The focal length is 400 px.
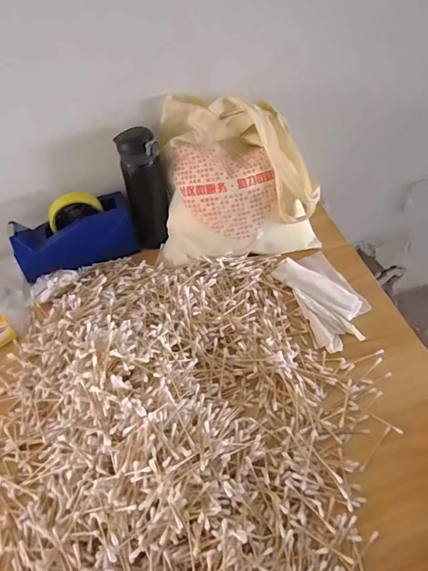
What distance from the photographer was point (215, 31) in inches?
43.10

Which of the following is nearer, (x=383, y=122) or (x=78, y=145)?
(x=78, y=145)

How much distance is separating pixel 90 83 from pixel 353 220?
35.18 inches

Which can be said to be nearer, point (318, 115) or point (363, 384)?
point (363, 384)

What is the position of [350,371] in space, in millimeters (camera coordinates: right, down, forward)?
(197, 124, 581)

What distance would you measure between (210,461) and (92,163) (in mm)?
486

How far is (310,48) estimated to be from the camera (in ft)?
3.362

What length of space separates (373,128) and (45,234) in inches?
34.12

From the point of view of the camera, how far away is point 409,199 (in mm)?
943

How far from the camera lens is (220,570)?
41.3 cm

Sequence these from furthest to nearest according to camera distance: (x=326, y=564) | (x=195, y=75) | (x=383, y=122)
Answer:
(x=195, y=75), (x=383, y=122), (x=326, y=564)

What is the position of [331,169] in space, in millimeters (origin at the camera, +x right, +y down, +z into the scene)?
(350, -345, 1204)

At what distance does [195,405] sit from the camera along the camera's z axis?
1.697 feet

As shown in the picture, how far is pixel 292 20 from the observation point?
1002 mm

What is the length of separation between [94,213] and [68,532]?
0.466 m

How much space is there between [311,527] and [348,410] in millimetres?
153

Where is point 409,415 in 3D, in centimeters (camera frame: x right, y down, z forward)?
(25.7, 17.1, 53.0)

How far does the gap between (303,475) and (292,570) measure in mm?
94

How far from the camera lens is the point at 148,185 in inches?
26.35

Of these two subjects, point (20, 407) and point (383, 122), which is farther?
point (383, 122)

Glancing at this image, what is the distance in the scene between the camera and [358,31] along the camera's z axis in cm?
93.3

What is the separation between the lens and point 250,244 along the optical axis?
2.205 ft

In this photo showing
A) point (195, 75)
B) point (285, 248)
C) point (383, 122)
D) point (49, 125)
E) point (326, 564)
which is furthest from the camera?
point (195, 75)
